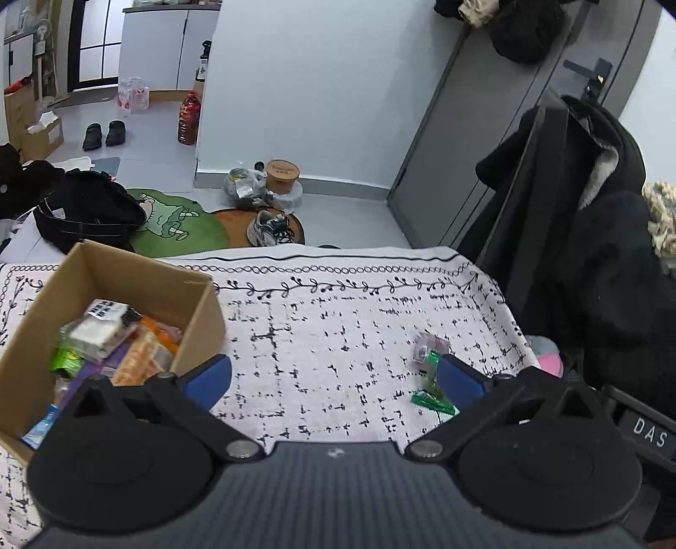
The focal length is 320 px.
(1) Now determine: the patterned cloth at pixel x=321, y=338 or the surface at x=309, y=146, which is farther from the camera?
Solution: The surface at x=309, y=146
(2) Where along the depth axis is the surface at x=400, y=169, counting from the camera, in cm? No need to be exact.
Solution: 143 cm
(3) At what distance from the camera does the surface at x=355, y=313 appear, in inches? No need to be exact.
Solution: 14 in
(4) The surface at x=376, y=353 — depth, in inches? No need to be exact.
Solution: 13 in
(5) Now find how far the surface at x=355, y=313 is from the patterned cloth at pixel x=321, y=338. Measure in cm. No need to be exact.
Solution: 5 cm
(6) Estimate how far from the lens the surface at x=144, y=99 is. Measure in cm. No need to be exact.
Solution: 158 cm
